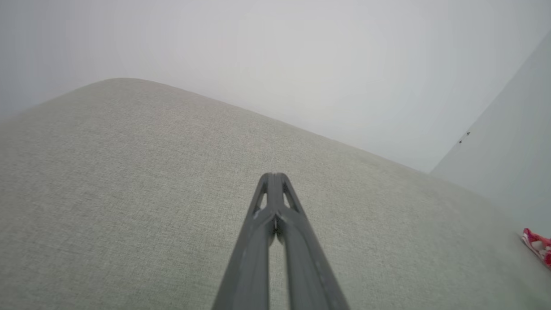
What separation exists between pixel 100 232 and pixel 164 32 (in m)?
0.595

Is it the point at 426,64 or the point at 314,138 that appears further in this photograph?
the point at 426,64

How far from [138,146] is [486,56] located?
3.017ft

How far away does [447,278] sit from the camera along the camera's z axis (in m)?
0.285

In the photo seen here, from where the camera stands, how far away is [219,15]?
574 millimetres

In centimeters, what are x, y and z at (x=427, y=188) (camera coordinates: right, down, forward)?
(33.2, 7.3, 48.2)

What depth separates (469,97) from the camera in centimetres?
69.9

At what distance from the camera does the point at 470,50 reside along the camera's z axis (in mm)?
614

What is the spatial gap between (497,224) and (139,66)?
0.991 metres

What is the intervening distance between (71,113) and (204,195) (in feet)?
0.837

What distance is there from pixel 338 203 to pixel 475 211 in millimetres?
383

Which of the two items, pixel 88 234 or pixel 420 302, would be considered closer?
pixel 88 234

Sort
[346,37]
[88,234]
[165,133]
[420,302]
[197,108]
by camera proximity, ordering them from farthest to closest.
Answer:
1. [346,37]
2. [197,108]
3. [165,133]
4. [420,302]
5. [88,234]

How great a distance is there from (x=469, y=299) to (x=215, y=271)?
0.317 metres

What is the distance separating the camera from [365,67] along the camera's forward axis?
648 millimetres

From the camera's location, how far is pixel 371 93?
693 mm

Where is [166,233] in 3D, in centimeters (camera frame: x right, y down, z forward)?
(-10.3, 7.5, 21.2)

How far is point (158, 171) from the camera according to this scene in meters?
0.270

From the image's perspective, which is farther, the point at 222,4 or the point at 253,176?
the point at 222,4

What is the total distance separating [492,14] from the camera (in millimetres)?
550

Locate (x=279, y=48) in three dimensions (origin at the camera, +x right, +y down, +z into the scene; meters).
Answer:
(0.011, -0.306, 0.621)

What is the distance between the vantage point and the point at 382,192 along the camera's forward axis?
39.1 cm

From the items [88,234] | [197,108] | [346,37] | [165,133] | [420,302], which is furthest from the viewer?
[346,37]
